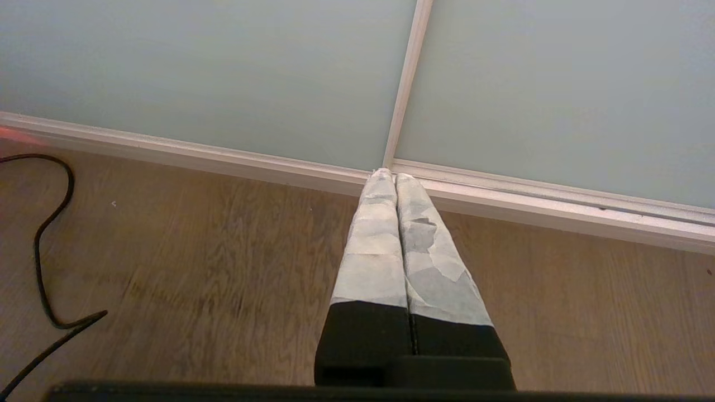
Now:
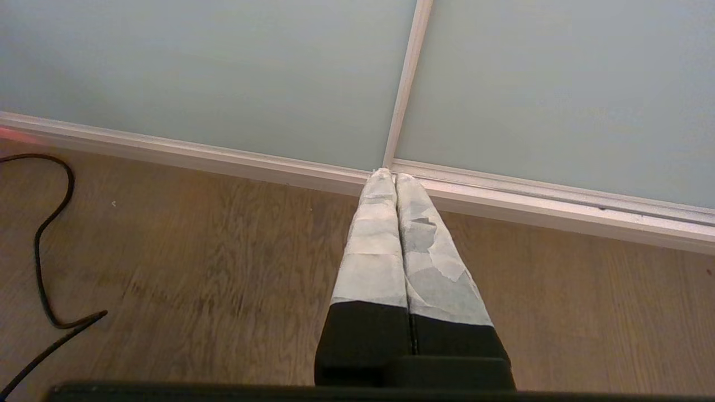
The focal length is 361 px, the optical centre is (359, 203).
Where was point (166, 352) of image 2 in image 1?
[166, 352]
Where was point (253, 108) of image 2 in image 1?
[253, 108]
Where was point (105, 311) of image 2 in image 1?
[105, 311]
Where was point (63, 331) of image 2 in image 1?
[64, 331]
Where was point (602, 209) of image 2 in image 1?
[602, 209]
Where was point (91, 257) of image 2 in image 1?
[91, 257]
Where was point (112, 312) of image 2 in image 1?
[112, 312]
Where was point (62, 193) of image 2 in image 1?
[62, 193]
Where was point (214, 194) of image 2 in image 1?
[214, 194]
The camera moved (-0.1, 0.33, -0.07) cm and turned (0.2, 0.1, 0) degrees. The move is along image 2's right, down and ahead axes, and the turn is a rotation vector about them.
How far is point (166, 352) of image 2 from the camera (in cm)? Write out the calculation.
In image 1: (166, 352)
Lens distortion: small
Corrected for the turn = (166, 352) rotated by (-0.2, -0.1, 0) degrees = (165, 354)
Disparity in y = 354 − 352 = 2 px, too small to triangulate
Depth by eye ≈ 62.9 cm
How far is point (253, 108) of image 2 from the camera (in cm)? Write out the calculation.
In image 1: (253, 108)
Lens distortion: small
Corrected for the turn = (253, 108) rotated by (-0.2, -0.1, 0) degrees = (252, 109)
Disparity in x = 252 − 253 = -1 px, too small to triangulate
Depth by eye ≈ 59.4 cm
